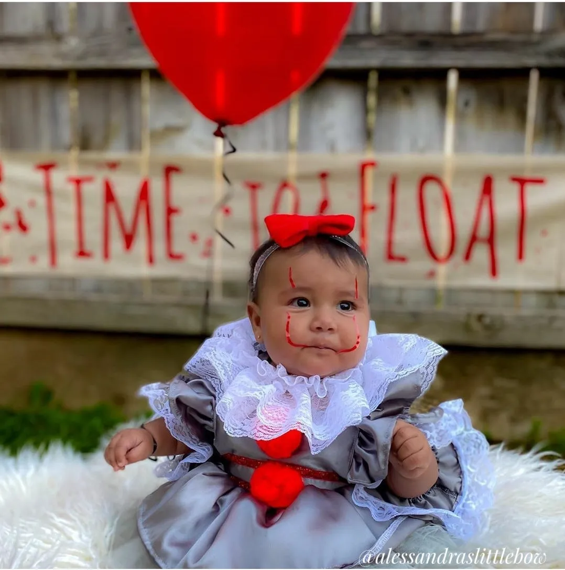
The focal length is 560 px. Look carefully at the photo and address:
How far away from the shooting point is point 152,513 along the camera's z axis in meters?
0.85

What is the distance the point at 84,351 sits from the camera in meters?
1.79

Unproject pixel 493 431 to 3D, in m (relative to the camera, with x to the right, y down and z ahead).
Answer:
(0.64, 0.44, 1.69)

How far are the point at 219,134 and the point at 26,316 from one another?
1.06m

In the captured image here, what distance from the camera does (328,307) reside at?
0.80 meters

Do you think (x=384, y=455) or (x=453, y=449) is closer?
(x=384, y=455)

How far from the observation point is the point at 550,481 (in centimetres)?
104

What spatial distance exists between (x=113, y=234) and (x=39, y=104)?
0.46 m

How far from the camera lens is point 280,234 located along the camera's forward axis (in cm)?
81

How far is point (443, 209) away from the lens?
1613mm

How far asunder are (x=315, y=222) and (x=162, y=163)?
100cm

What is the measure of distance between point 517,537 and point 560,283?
3.09 ft

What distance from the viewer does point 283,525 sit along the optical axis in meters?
0.78

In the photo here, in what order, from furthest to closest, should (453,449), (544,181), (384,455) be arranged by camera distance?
(544,181) > (453,449) > (384,455)

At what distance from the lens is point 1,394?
6.03ft

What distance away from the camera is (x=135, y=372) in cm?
178

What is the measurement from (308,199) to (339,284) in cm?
90

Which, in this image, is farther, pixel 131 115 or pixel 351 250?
pixel 131 115

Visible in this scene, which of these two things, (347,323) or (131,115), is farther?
(131,115)

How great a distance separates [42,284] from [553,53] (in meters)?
1.65

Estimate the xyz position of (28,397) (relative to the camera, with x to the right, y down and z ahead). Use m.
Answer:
(-0.83, 0.37, 1.83)

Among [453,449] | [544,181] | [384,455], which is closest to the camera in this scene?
[384,455]

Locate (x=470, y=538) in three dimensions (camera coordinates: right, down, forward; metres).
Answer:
(0.29, 0.39, 0.87)
